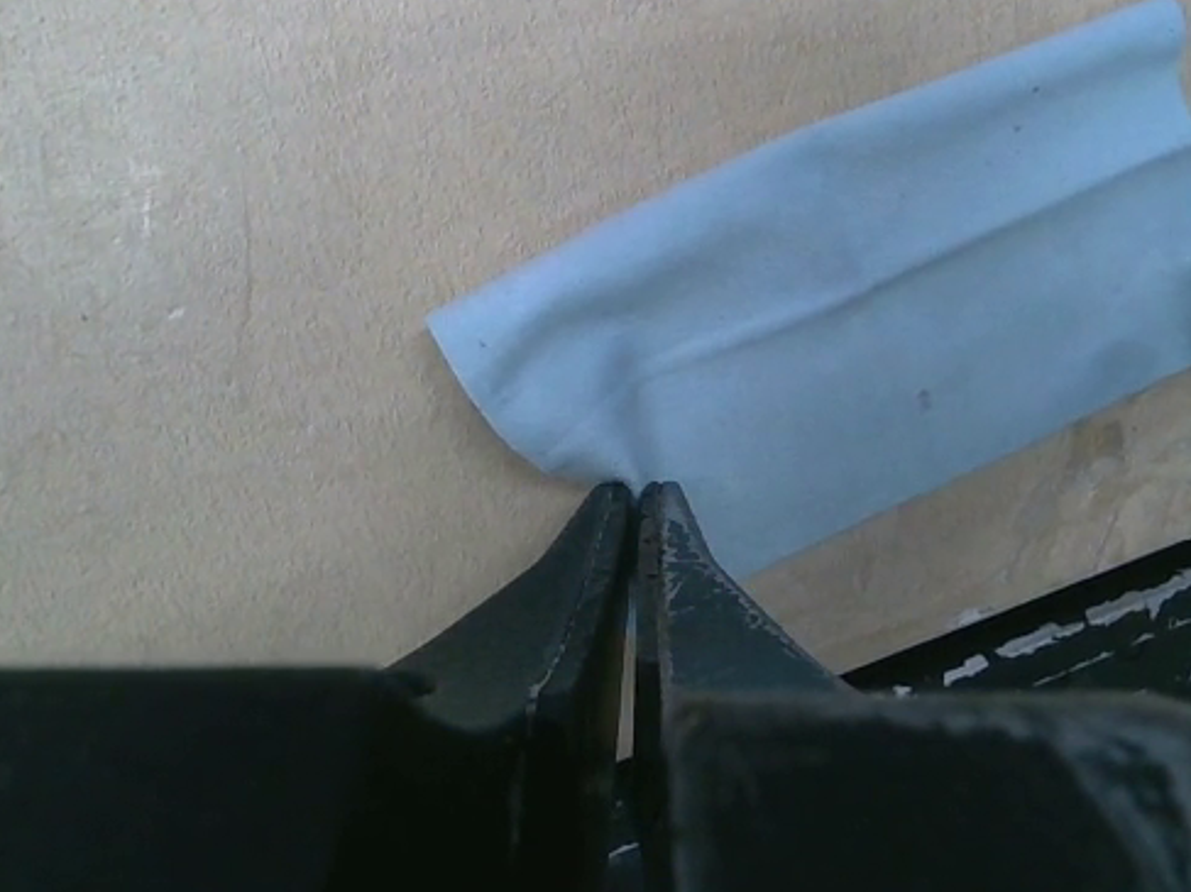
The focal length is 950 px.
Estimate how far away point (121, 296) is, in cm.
13.4
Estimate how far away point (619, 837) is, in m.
0.108
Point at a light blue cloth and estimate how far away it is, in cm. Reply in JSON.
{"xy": [935, 274], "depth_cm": 16.4}
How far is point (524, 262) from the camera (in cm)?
14.7
